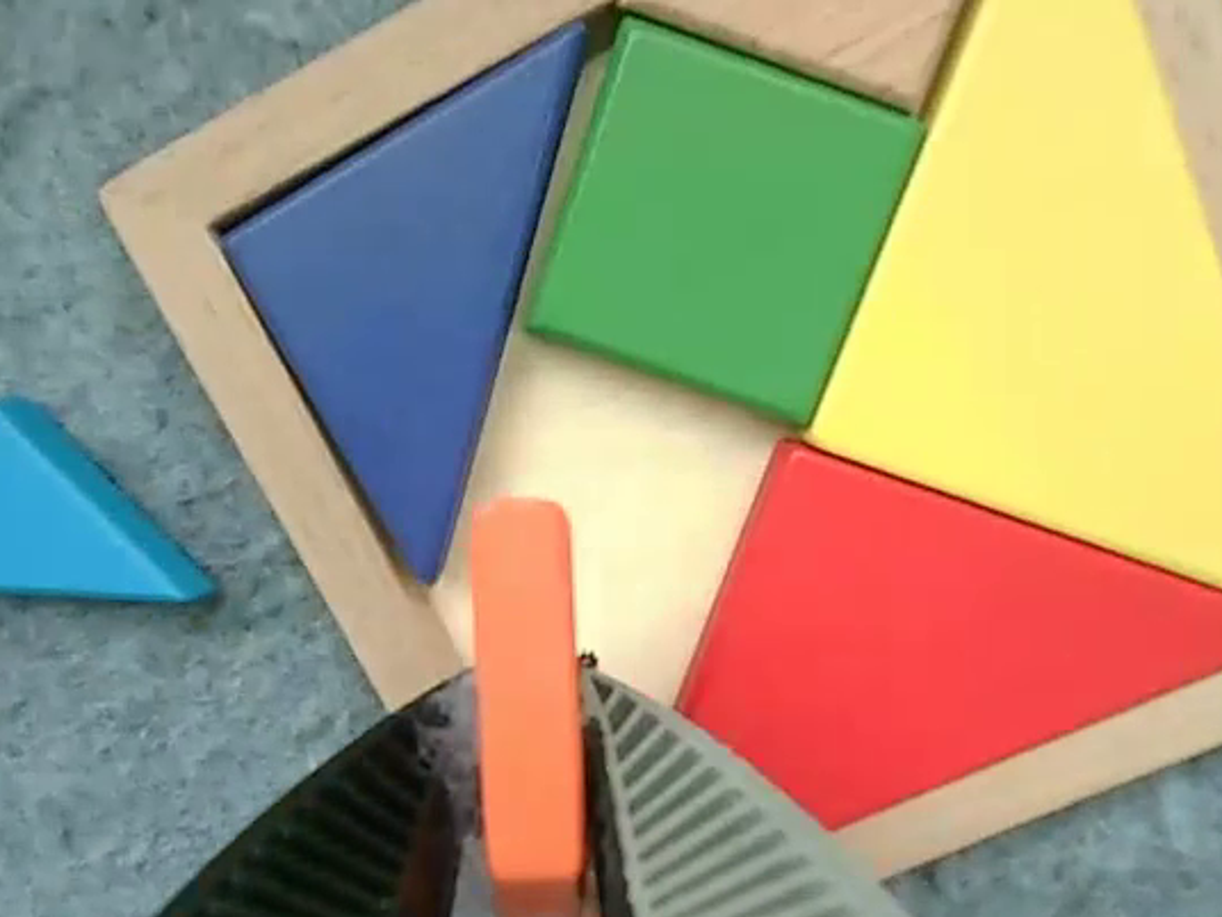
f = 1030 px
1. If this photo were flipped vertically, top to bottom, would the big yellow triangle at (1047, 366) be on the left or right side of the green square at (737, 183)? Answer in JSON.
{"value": "right"}
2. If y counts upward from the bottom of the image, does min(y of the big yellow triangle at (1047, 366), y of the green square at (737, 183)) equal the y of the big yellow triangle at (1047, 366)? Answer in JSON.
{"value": "yes"}
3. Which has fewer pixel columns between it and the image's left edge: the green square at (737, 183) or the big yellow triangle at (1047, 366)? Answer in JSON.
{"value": "the green square"}
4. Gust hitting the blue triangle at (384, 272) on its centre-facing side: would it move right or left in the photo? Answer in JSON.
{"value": "left"}
